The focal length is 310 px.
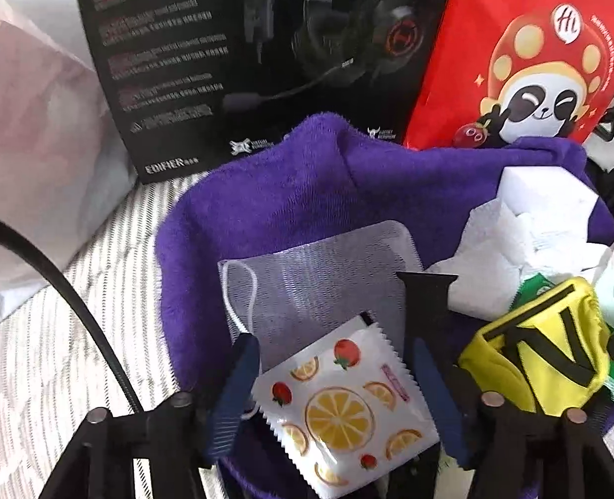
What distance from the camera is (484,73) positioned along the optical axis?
161 mm

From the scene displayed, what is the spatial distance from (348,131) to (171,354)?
14.8 cm

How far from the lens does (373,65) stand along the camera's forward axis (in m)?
0.16

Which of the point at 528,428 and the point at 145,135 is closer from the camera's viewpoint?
the point at 528,428

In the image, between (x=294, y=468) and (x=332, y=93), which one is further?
(x=332, y=93)

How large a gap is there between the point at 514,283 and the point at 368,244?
96 mm

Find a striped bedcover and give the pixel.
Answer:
[67,338]

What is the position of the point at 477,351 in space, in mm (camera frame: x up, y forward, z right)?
(-49, 125, 81)

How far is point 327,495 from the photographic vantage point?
0.10 metres

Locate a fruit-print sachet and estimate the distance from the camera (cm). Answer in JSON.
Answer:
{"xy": [341, 413], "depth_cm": 11.0}

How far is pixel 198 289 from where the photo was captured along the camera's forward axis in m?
0.14

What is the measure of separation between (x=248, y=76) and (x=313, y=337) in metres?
0.15

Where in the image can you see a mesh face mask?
(321, 273)

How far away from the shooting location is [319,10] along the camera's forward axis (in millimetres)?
128

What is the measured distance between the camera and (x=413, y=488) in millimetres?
92

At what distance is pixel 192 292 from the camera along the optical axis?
0.13 meters

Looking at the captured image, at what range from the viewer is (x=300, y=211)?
161 millimetres

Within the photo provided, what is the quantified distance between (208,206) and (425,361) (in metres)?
0.13

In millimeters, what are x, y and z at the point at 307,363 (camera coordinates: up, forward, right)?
(-48, 123, 0)

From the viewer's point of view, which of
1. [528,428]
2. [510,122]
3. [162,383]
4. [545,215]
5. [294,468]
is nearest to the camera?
[528,428]

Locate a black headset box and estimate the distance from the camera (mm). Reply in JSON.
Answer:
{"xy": [222, 40], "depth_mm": 132}
